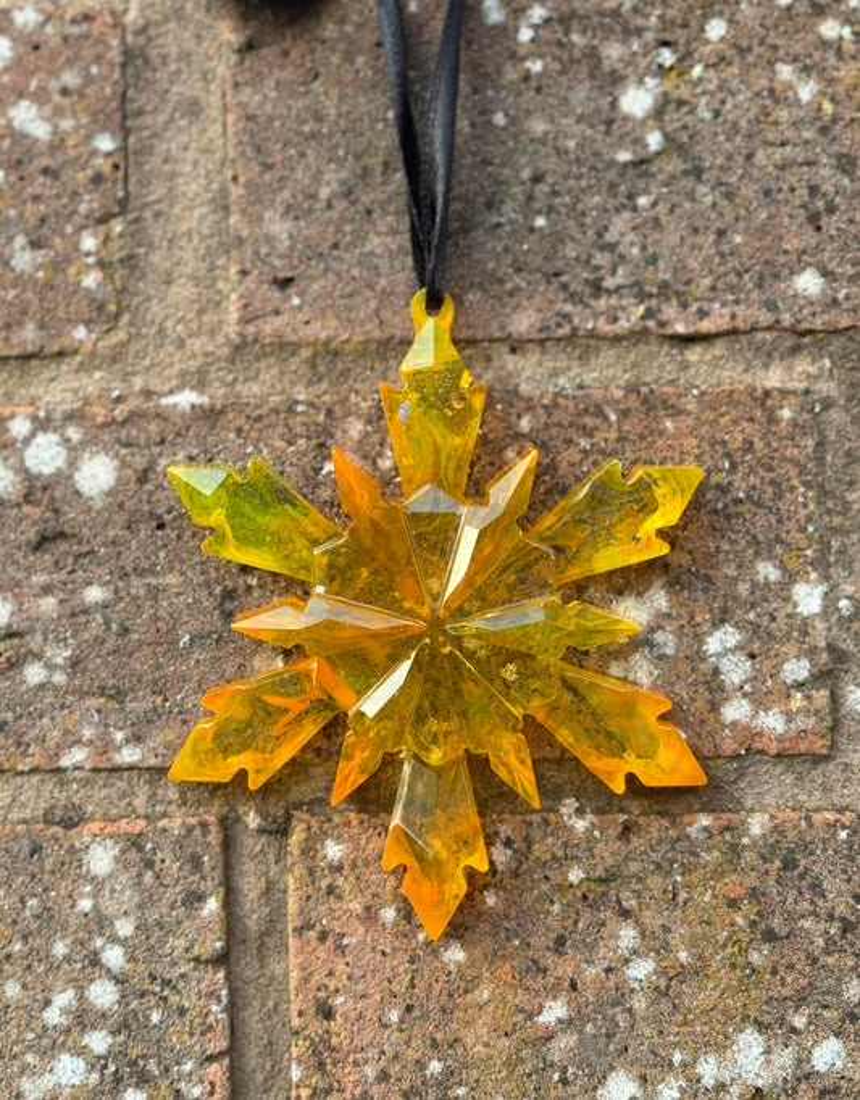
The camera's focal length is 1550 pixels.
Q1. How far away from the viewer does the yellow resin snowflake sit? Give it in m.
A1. 0.264

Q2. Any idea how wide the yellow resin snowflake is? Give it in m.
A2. 0.083

